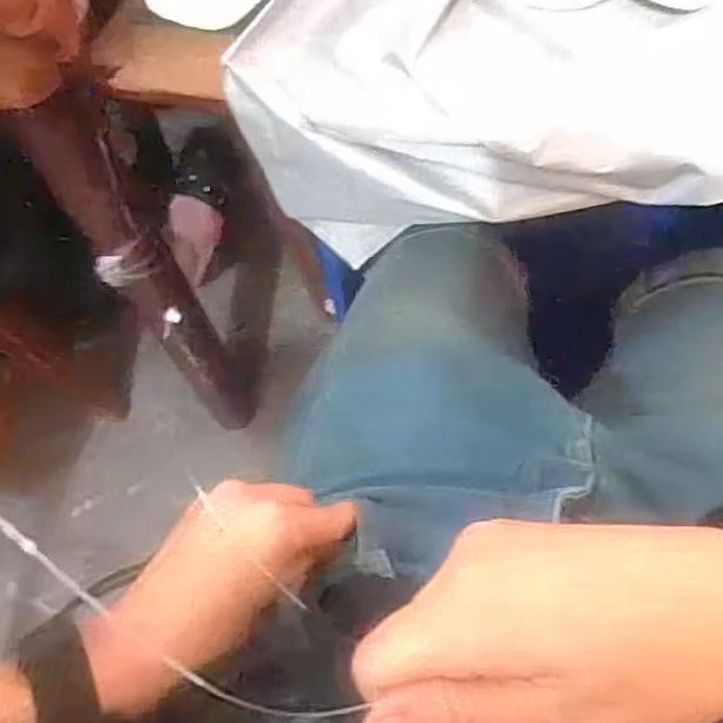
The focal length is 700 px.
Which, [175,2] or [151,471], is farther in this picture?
[151,471]

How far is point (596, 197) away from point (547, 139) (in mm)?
68

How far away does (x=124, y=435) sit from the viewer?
111.5 centimetres

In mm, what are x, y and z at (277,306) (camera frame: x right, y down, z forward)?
(-144, -98, 1221)

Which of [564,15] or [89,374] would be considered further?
[89,374]

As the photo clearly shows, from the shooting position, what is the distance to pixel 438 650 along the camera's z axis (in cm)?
19.8

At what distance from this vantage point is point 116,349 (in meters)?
1.078

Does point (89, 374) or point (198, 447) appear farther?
point (198, 447)

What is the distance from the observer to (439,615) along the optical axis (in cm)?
19.9

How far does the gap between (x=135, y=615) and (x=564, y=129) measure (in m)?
0.385

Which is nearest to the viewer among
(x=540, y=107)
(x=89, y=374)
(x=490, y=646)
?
(x=490, y=646)

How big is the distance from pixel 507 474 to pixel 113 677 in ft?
0.727

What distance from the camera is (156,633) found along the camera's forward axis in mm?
307

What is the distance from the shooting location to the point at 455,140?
477 mm

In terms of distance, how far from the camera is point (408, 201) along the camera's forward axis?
54.0 centimetres

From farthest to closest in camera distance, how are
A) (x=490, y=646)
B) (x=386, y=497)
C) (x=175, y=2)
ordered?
(x=175, y=2) → (x=386, y=497) → (x=490, y=646)

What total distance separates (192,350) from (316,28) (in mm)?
527

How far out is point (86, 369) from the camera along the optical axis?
1040mm

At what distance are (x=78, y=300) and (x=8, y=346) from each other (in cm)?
12.8

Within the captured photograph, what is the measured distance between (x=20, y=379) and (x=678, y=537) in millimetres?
894

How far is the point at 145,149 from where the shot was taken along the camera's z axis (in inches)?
40.71

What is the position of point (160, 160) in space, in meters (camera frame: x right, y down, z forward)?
(-0.300, -0.302, 1.050)

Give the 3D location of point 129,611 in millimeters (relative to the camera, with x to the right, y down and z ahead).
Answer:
(-96, 103, 305)
